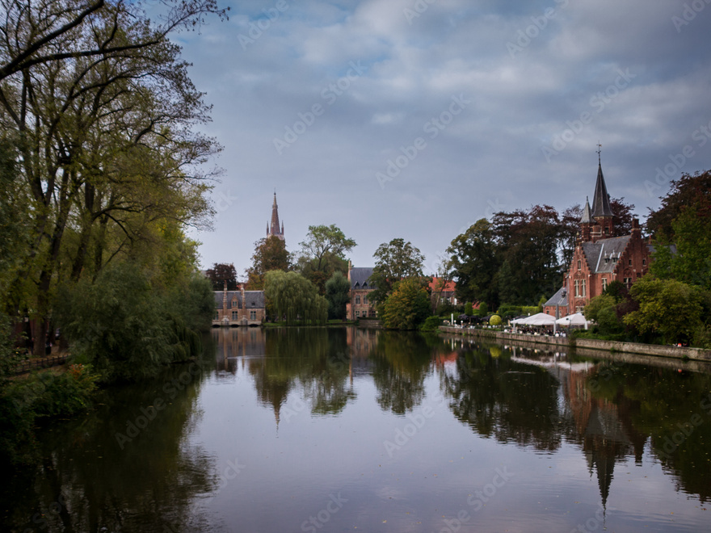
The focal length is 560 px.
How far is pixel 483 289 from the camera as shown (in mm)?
59884

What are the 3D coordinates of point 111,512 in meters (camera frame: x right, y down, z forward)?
(-3.55, 3.59, 8.21)

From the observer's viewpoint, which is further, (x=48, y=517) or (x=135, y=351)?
(x=135, y=351)

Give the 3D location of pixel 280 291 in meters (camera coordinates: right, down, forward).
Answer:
(-8.89, 2.95, 66.70)

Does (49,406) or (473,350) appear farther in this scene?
(473,350)

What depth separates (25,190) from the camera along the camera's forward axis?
16720 millimetres

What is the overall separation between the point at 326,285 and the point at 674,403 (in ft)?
211

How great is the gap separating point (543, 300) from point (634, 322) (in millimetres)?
24020

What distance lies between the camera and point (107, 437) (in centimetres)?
1282

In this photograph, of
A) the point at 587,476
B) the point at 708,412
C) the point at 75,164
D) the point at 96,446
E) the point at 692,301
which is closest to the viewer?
the point at 587,476

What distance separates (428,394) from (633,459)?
8464mm

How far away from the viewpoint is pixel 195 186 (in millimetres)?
23612

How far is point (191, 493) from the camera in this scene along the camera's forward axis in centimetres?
904

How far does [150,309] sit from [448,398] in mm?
10925

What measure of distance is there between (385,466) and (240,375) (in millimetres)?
14132

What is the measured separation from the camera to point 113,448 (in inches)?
465

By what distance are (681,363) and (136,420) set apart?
22.7 metres

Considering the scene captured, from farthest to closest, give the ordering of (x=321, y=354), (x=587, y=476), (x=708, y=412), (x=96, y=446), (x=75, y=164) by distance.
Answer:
1. (x=321, y=354)
2. (x=75, y=164)
3. (x=708, y=412)
4. (x=96, y=446)
5. (x=587, y=476)

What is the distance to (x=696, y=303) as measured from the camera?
26.3 meters

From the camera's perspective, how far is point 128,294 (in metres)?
19.3

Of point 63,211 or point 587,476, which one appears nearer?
point 587,476

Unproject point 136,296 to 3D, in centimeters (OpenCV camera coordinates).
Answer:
(-768, 106, 1969)

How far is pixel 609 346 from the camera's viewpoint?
1198 inches
